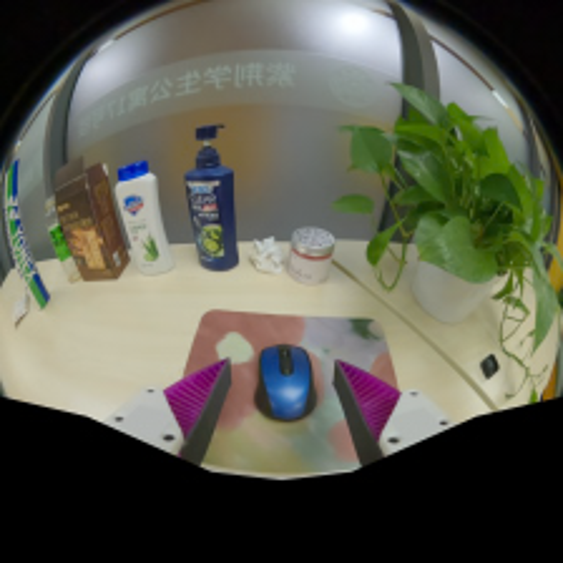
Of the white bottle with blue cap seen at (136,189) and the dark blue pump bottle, the white bottle with blue cap is less tall.
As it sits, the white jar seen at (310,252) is 69 millimeters tall.
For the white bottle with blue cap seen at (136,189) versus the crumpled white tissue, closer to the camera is the white bottle with blue cap.
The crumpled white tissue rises 34 millimeters from the tabletop.
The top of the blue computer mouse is 39 millimeters above the tabletop.
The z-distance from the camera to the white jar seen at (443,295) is 274 millimeters.
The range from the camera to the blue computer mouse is 187 millimeters.
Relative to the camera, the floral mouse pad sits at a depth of 172 millimeters.
